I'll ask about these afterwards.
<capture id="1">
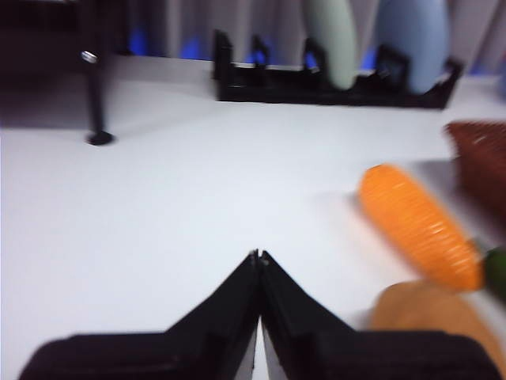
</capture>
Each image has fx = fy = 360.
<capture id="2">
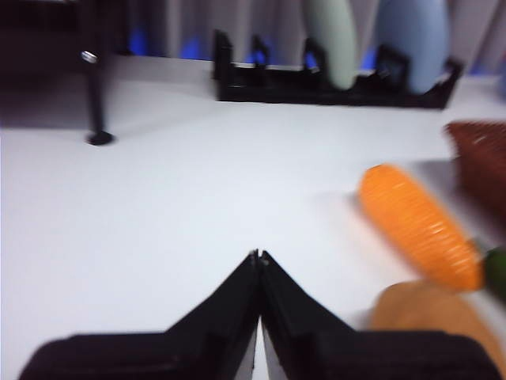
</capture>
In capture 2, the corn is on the right.
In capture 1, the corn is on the right.
